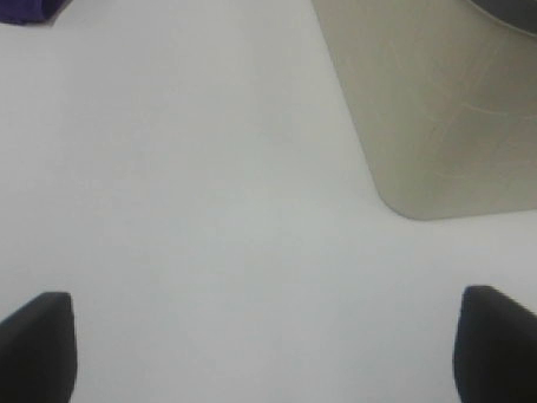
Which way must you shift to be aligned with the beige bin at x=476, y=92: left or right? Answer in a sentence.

Compared with the jaws, the beige bin at x=476, y=92 is off to the right.

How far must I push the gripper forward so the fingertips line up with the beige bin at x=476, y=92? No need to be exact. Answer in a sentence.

The forward offset of the beige bin at x=476, y=92 from the gripper's fingertips along the gripper's axis is 196 millimetres.

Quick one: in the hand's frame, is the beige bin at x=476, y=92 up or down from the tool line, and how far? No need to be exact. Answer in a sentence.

In the gripper frame, the vertical correction needed to align with the beige bin at x=476, y=92 is 5 millimetres up.

